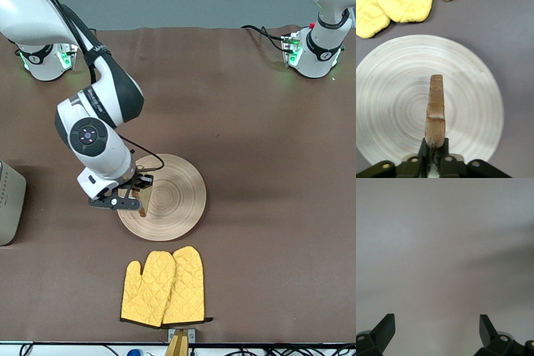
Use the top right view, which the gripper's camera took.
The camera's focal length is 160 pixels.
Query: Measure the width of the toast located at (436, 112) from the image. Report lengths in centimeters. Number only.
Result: 1.5
